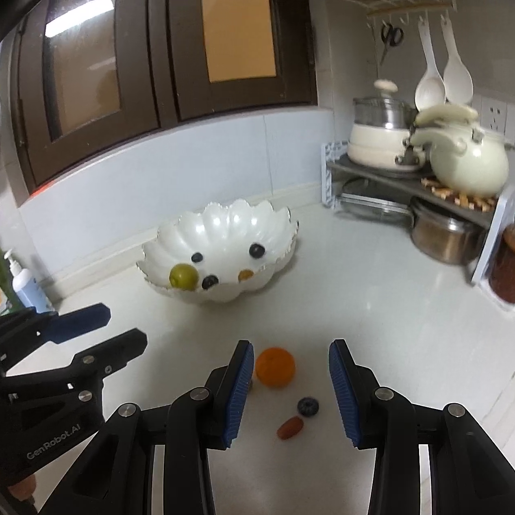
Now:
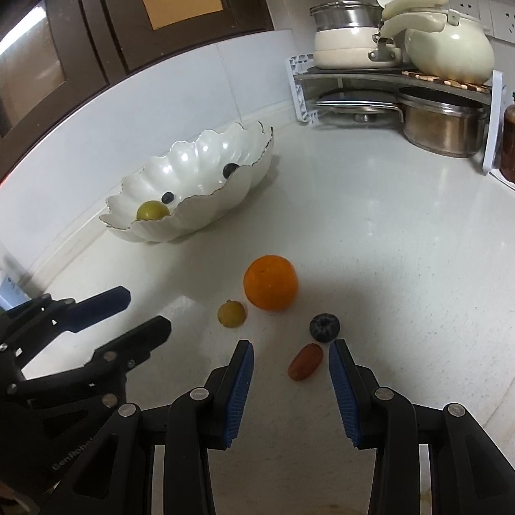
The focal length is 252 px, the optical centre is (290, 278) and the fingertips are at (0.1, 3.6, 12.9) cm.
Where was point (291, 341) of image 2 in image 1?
[282, 411]
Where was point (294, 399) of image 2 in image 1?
[278, 450]
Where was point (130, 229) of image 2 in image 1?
[166, 290]
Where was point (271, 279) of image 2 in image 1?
[276, 366]
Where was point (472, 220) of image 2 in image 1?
[453, 324]
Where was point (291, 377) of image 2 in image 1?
[279, 436]
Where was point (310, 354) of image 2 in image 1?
[294, 424]
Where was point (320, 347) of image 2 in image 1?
[302, 421]
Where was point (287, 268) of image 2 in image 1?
[289, 359]
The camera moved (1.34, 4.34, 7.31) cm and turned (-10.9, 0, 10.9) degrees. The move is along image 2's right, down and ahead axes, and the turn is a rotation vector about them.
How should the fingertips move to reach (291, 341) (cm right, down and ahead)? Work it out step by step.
Same point in image 1: (282, 411)
Lens distortion: too large to triangulate
Depth by eye ≈ 19.0 cm
Right of the camera = (x - centre x) * depth / focal length = (291 - 290) * 19.0 / 252 = 0.1 cm
Down from the camera = (y - centre y) * depth / focal length = (341 - 278) * 19.0 / 252 = 4.8 cm
Offset = (right, down, depth) - fingertips = (0.1, 4.8, 19.0) - (0.1, 3.6, 12.9) = (0.0, 1.2, 6.1) cm
Between the fingers? no
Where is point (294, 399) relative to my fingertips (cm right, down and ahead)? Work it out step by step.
Same point in image 1: (278, 450)
Lens distortion: too large to triangulate
Depth by eye ≈ 16.1 cm
Right of the camera ≈ 0.2 cm
Down from the camera ≈ 8.4 cm
Offset = (right, down, depth) - fingertips = (0.2, 8.4, 16.1) - (0.1, 3.6, 12.9) = (0.1, 4.8, 3.2) cm
Between the fingers? no
